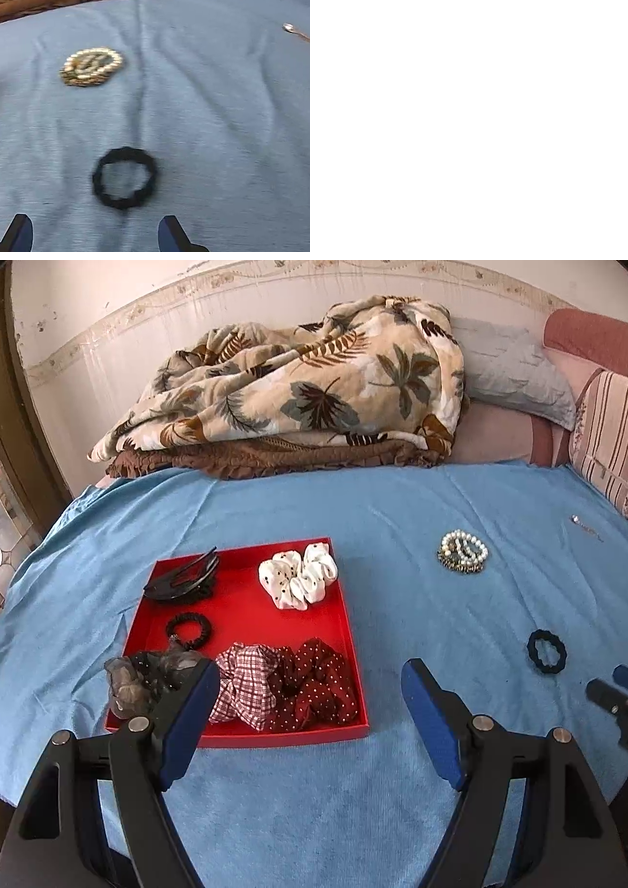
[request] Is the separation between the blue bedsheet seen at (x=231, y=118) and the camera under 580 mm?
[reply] Yes.
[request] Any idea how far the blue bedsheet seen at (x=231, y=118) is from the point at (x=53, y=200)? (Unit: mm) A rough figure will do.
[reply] Approximately 178 mm.
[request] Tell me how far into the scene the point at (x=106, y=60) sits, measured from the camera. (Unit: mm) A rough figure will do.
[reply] Approximately 339 mm.
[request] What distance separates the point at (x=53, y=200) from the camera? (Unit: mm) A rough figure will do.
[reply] Approximately 202 mm.
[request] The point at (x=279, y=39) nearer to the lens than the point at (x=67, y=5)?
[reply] Yes.
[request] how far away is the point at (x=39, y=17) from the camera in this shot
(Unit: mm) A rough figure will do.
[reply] Approximately 506 mm.
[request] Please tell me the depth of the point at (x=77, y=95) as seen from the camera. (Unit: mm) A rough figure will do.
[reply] Approximately 301 mm.
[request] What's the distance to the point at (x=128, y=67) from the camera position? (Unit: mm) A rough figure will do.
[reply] Approximately 331 mm.
